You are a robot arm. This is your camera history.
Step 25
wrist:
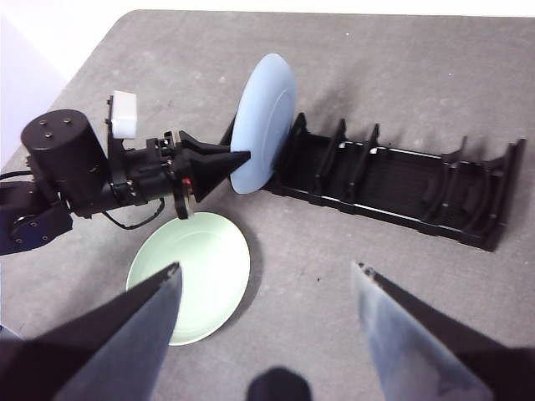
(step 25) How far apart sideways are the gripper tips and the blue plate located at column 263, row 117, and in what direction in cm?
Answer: Left: 1.2 cm.
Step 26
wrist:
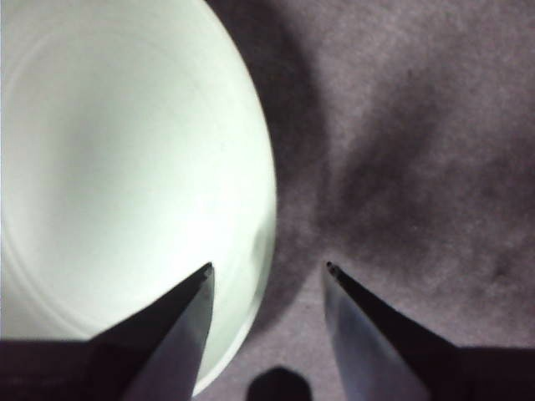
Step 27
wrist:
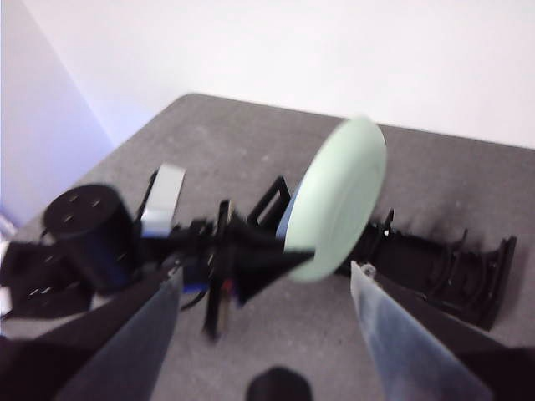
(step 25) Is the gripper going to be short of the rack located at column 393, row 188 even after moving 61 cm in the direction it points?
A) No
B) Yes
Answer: A
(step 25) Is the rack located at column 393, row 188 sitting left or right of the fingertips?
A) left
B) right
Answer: B
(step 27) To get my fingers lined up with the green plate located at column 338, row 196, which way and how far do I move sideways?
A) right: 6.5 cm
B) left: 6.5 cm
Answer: A
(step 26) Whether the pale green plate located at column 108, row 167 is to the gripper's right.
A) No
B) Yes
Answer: A
